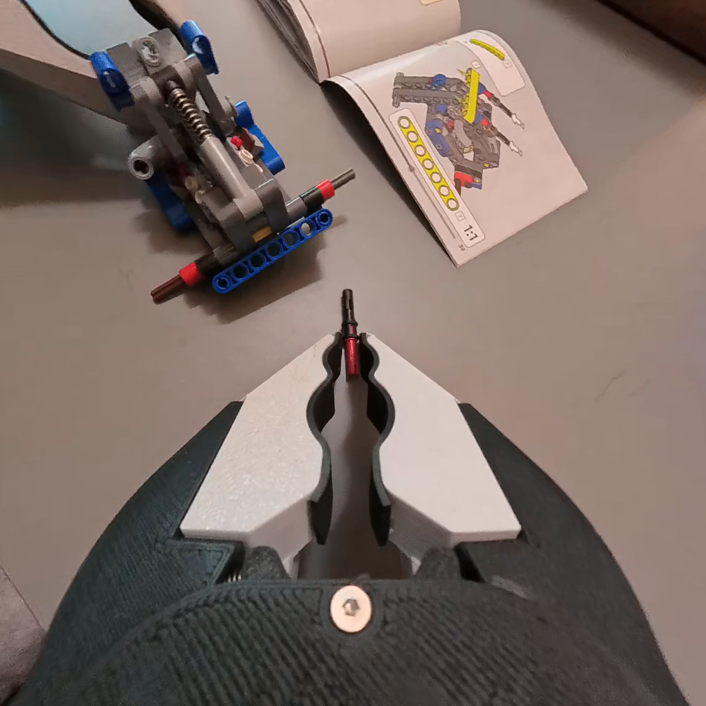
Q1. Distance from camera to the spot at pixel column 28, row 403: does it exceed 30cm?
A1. No

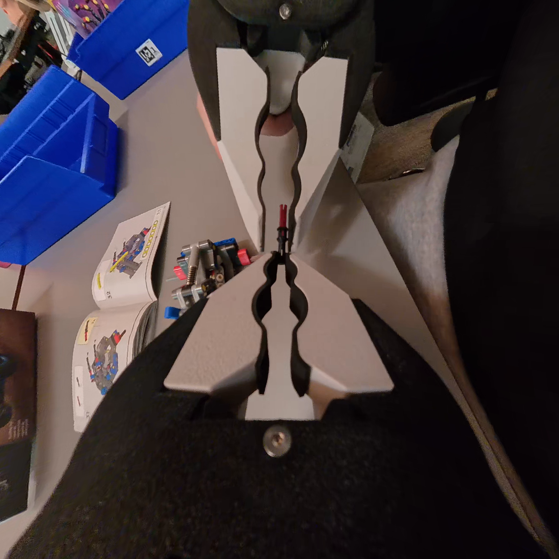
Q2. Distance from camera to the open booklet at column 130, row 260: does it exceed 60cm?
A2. No

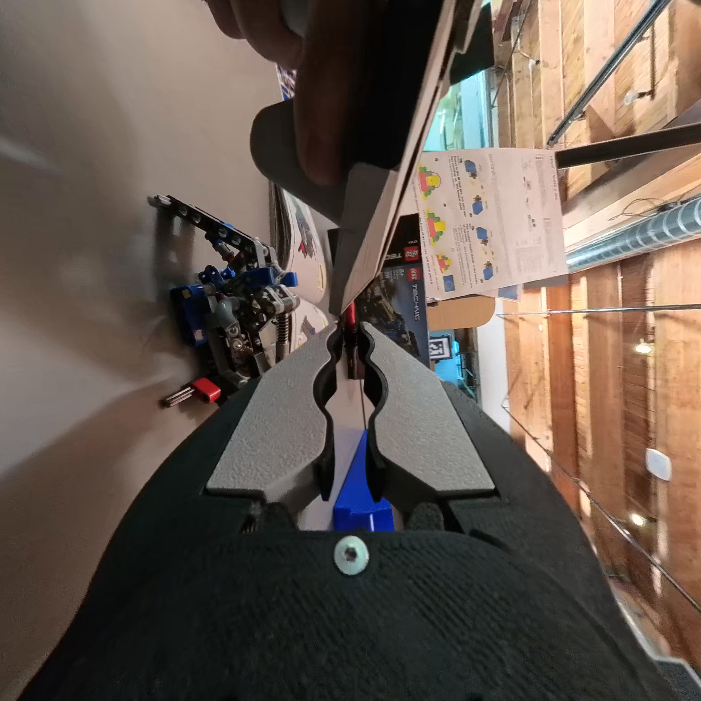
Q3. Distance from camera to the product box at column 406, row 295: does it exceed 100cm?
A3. No

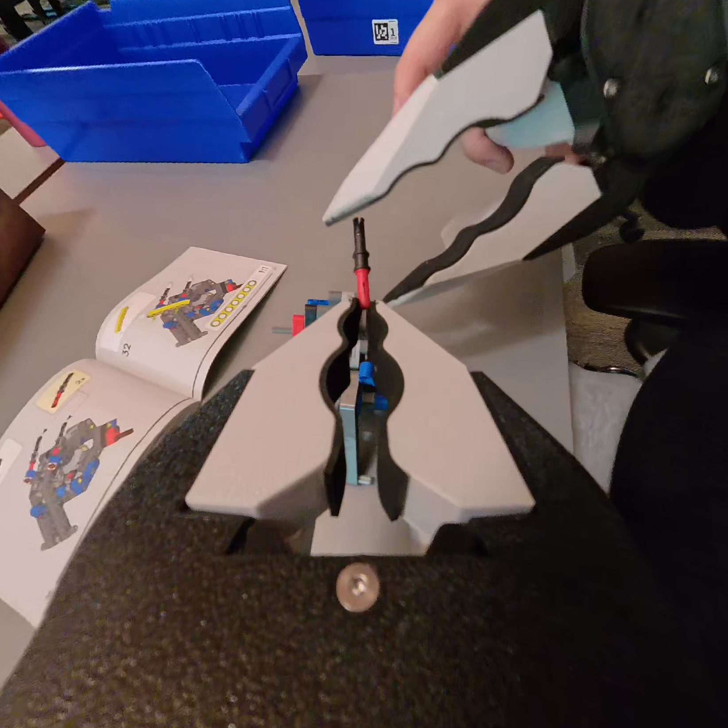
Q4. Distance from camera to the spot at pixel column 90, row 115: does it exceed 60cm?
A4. No

